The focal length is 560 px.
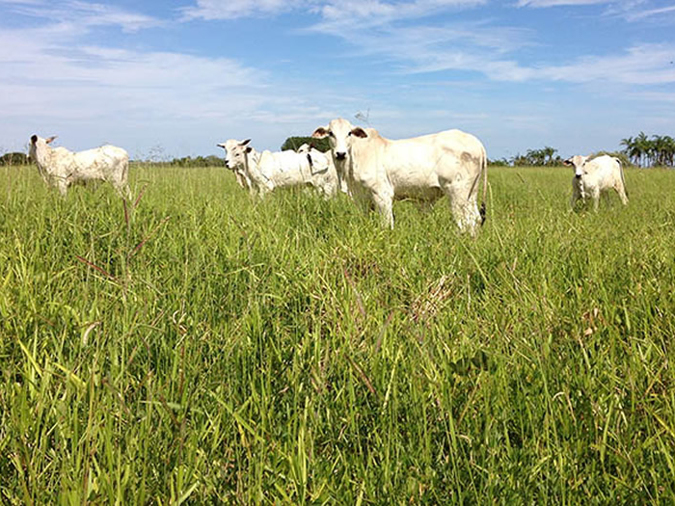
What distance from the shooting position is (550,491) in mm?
1623

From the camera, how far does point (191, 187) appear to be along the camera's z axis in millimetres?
6176

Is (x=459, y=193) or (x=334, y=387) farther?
(x=459, y=193)

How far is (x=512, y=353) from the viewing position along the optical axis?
2267 mm

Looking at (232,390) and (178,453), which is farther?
(232,390)

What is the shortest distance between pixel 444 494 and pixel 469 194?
245 inches

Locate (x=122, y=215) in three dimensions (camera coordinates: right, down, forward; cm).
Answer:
(-170, -30, 445)

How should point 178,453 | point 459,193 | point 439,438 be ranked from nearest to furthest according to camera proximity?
point 178,453
point 439,438
point 459,193

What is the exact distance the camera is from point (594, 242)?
4091 mm

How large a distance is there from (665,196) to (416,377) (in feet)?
31.5

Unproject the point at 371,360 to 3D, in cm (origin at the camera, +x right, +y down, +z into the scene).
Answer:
(13, 41, 212)

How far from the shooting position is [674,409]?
5.74ft

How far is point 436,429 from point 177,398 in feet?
2.85

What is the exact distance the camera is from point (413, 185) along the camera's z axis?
290 inches

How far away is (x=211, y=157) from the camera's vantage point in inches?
582

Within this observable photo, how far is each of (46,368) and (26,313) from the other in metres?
0.71

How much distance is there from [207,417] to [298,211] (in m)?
3.74

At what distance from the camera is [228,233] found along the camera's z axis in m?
4.19

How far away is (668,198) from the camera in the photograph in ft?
29.2

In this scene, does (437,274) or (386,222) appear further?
(386,222)

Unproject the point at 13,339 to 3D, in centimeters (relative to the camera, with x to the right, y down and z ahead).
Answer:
(-132, 35, 228)

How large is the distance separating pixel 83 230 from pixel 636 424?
3.28 m

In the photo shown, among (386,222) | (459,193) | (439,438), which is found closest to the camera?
(439,438)
